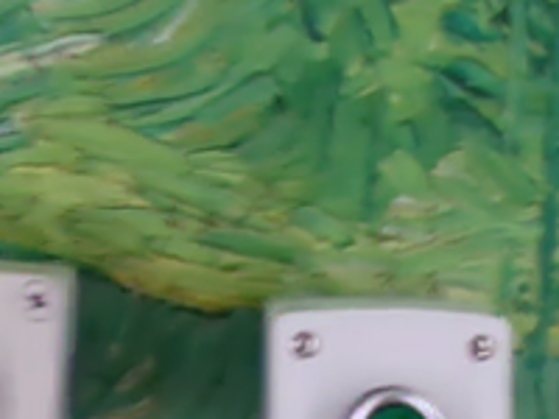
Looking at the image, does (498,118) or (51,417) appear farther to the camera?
(498,118)

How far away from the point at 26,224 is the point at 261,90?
91mm

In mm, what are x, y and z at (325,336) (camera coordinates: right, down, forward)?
(13, 36, 357)

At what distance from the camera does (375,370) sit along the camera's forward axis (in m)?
0.357

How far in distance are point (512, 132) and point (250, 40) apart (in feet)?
0.311

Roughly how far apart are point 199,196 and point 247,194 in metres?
0.016

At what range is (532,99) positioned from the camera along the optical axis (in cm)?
43.5

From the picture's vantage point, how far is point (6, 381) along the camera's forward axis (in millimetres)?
340

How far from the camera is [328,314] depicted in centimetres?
35.7

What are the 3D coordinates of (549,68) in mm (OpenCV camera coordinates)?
(91, -48, 436)

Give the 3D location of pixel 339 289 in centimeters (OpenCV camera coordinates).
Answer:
(2.0, 2.7, 43.0)

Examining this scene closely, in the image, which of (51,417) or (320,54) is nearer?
(51,417)

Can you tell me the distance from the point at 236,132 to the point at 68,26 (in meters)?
0.066

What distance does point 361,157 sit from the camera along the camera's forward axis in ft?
1.412

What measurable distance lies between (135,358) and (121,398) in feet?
0.046

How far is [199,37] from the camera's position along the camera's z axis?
16.75 inches

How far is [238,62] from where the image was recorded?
427 mm

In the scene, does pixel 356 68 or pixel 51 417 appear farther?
pixel 356 68

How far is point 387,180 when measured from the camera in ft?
1.415

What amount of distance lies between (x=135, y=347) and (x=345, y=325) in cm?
9.6

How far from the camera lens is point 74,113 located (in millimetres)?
422
